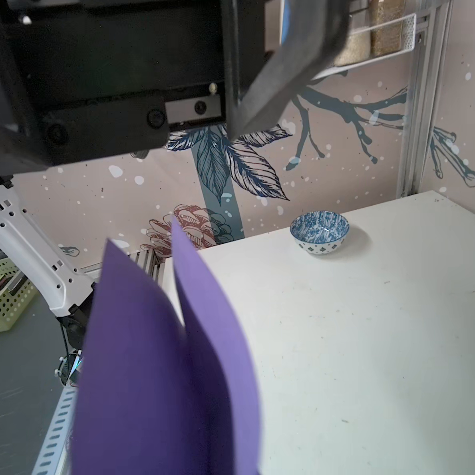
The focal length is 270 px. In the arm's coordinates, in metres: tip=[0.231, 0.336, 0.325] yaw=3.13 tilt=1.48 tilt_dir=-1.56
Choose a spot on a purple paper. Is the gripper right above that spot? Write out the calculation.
Purple paper: at (214, 370)
Going straight down, the gripper lands: below the image
Error right in the image ≈ 0.007 m
Error up in the image ≈ -0.012 m (measured parallel to the ground, though from here the point appears above the landing spot)
Image right, in the arm's axes = (cos(yaw), sin(yaw)) = (cos(3.13), sin(3.13)) = (-1.000, 0.012)
Image up, in the arm's axes = (-sin(yaw), cos(yaw)) = (-0.012, -1.000)
Move = error right × image right + error up × image up = 0.007 × (-1.000, 0.012) + (-0.012) × (-0.012, -1.000) = (-0.007, 0.012) m
New position = tip + move = (0.231, 0.336) + (-0.007, 0.012) = (0.224, 0.348) m
Distance to move = √((-0.007)² + 0.012²) = 0.014 m
Lined up (within 0.02 m)? 0.014 < 0.02, so yes
